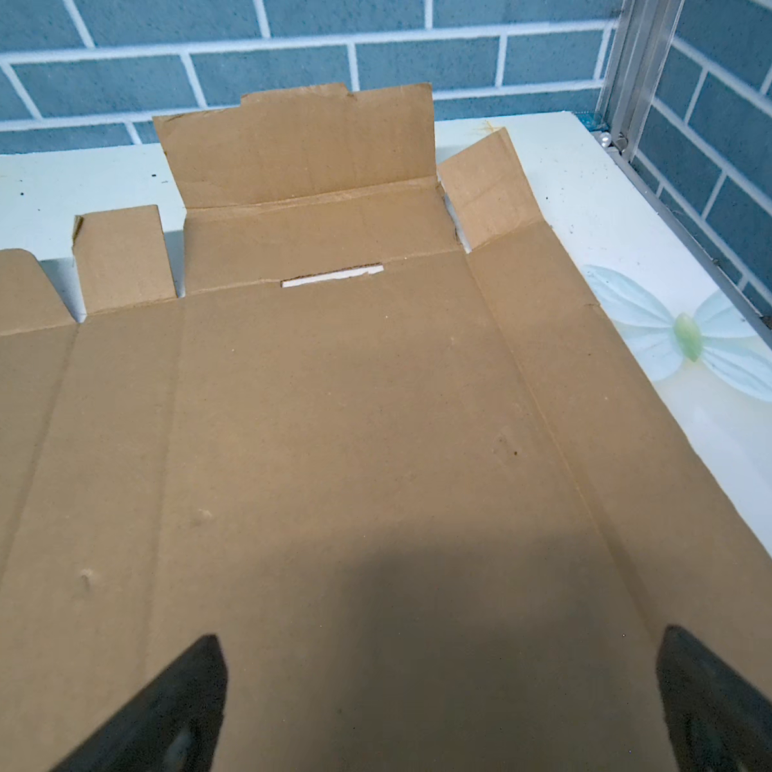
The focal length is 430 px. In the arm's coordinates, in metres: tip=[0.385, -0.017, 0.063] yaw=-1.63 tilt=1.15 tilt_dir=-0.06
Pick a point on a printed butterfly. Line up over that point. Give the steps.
Printed butterfly: at (688, 335)
Where the gripper would land: (432, 691)
Offset right in the picture ≈ 0.136 m
Offset up in the picture ≈ 0.147 m
Picture right, in the arm's axes = (cos(yaw), sin(yaw)) = (cos(-1.63), sin(-1.63)) = (-0.059, -0.998)
Picture up, in the arm's axes = (-sin(yaw), cos(yaw)) = (0.998, -0.059)
Move = offset right × picture right + offset up × picture up = 0.136 × (-0.059, -0.998) + 0.147 × (0.998, -0.059) = (0.139, -0.144) m
Goal = tip + move = (0.385, -0.017) + (0.139, -0.144) = (0.524, -0.161) m
Length of the move = √(0.139² + (-0.144)²) = 0.200 m
Lined up before moving (within 0.02 m)? 0.200 ≥ 0.02, so no
